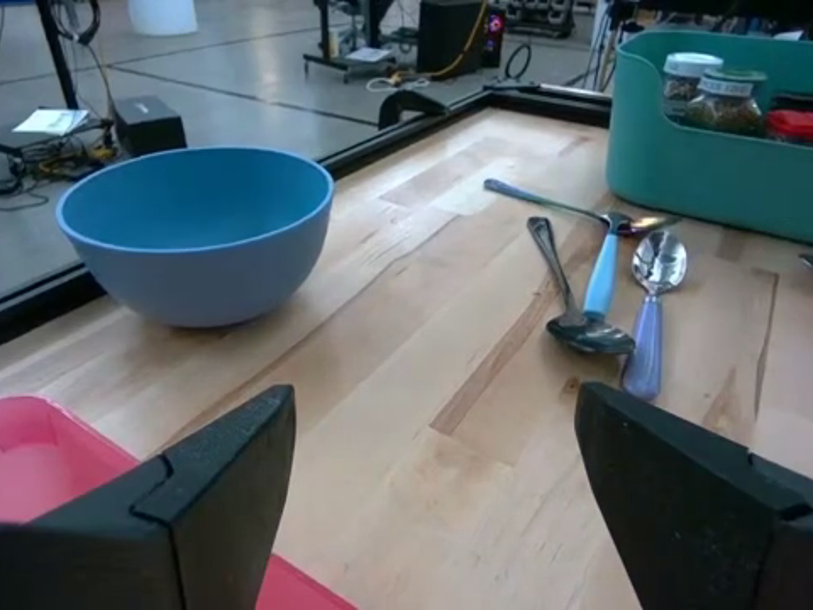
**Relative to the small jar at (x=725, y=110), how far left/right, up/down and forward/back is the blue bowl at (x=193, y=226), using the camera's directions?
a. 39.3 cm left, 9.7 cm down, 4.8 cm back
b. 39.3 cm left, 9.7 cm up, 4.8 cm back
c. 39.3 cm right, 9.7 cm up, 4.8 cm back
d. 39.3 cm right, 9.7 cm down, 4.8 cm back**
a. 39.3 cm left, 9.7 cm down, 4.8 cm back

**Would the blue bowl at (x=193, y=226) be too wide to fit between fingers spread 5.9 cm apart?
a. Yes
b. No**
a. Yes

